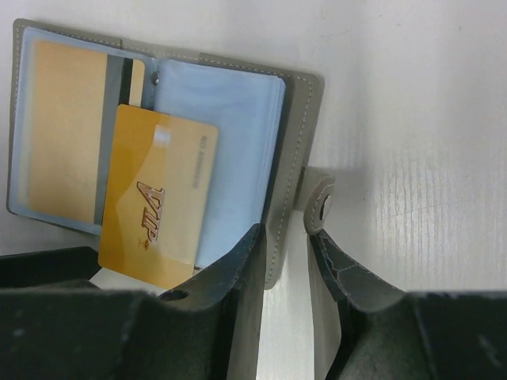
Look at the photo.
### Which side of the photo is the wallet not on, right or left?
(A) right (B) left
A

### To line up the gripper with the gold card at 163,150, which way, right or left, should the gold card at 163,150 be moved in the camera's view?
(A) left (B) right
B

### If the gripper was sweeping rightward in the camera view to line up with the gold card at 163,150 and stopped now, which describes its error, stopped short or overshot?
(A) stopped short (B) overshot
B

